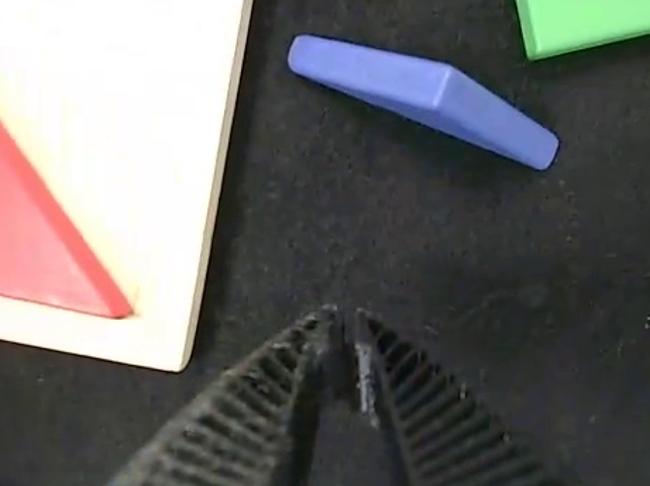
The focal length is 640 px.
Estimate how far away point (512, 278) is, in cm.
16.1
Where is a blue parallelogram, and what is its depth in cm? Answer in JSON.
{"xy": [420, 99], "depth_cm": 13.0}
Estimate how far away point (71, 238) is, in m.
0.150
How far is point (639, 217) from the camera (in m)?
0.162
